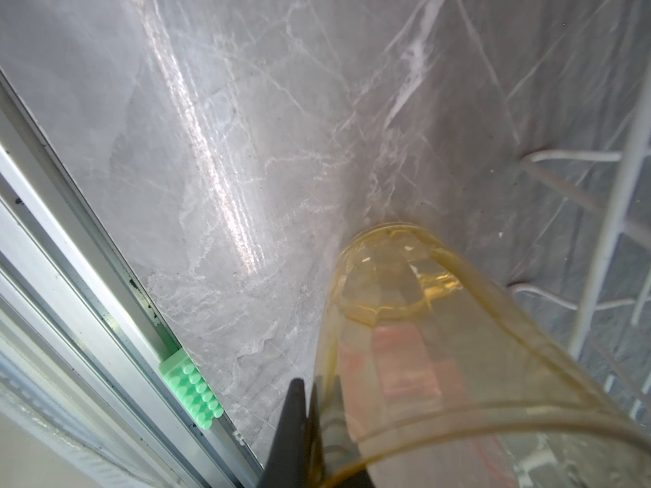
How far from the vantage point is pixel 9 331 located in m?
0.165

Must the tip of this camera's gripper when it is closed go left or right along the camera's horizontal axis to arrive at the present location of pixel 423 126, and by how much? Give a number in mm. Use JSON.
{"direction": "right", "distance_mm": 46}

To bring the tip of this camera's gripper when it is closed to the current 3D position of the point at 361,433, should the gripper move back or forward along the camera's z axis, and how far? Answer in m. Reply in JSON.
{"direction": "back", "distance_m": 0.028}

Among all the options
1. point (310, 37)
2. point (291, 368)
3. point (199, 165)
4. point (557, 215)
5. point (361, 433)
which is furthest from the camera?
point (291, 368)

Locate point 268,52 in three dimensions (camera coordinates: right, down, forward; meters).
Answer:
(-0.022, -0.070, 0.105)

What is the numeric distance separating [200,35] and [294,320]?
0.141 m

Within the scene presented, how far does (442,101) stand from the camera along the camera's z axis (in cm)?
11.7

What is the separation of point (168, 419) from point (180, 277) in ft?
0.451

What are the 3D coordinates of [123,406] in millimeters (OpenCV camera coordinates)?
(-153, 115, 208)

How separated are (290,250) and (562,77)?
14.1cm

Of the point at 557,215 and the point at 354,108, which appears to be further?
the point at 557,215

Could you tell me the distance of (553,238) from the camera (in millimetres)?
153

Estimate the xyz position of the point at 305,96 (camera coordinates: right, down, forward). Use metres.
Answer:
(-0.009, -0.058, 0.113)

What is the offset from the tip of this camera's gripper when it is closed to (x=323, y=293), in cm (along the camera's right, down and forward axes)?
(0.1, -2.1, 6.7)

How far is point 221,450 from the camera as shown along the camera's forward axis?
0.245 m

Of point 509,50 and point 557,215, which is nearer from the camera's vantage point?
point 509,50

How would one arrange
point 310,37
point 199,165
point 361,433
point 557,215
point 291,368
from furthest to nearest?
point 291,368 > point 557,215 > point 199,165 > point 310,37 > point 361,433

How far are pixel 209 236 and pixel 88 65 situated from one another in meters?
0.080

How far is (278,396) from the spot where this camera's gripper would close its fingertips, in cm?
13.1

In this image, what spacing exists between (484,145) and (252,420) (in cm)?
23.8

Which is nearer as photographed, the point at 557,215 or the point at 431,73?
the point at 431,73

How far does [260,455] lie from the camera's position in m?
0.247

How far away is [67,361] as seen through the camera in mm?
182

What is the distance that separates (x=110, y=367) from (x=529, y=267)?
27.6cm

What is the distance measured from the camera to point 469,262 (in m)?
0.157

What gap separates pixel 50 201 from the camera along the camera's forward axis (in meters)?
0.133

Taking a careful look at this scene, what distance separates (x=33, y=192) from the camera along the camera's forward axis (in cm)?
12.9
